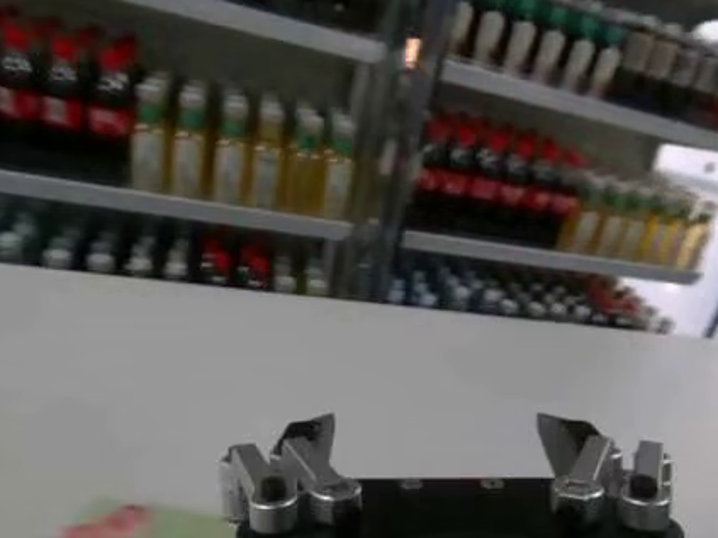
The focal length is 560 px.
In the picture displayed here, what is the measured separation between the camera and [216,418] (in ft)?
1.368

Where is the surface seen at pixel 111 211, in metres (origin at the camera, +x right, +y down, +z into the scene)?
(-0.536, -0.124, 1.270)

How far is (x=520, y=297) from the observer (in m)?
1.407

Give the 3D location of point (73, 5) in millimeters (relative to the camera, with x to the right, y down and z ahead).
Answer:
(-582, -539, 1219)

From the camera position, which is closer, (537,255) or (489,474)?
(489,474)

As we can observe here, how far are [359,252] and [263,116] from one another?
1.038ft

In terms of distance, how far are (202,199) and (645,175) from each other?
120.2cm

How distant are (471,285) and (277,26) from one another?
2.360ft

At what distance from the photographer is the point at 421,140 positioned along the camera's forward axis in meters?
1.030

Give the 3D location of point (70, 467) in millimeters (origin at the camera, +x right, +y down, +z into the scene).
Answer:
(-174, 121, 349)

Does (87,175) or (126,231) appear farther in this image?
(126,231)

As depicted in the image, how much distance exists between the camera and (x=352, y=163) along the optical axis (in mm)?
1150

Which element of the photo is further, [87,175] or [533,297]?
[533,297]

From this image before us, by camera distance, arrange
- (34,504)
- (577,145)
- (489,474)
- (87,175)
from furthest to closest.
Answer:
(577,145) → (87,175) → (489,474) → (34,504)

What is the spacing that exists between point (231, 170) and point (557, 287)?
36.15 inches

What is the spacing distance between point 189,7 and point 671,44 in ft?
3.363

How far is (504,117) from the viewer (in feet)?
4.800

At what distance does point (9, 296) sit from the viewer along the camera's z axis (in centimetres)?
51.3

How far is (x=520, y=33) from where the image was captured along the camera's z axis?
1151mm

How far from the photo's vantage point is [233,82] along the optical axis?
134.0 centimetres

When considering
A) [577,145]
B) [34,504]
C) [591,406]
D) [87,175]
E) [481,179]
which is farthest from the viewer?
[577,145]

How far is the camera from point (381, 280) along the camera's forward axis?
1129 millimetres

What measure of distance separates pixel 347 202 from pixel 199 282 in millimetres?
340
